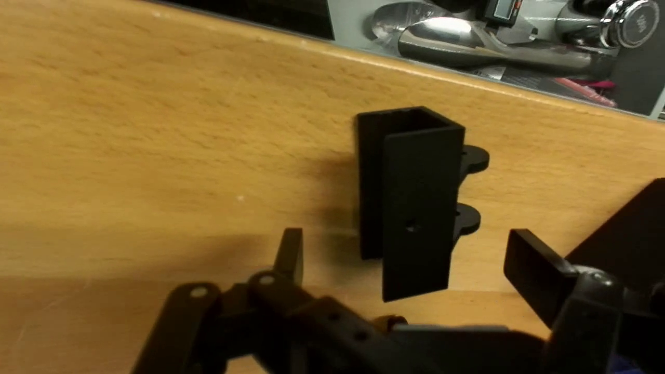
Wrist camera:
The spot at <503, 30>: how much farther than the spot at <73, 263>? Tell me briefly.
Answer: The spot at <503, 30> is 148 millimeters farther back.
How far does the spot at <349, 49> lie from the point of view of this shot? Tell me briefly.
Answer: 154 millimeters.
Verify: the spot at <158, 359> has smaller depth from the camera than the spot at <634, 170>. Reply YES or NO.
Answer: YES
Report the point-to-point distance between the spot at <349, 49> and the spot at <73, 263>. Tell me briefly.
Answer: Roughly 145 millimeters in a straight line.
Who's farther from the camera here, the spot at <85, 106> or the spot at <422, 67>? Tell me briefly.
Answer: The more distant is the spot at <422, 67>.
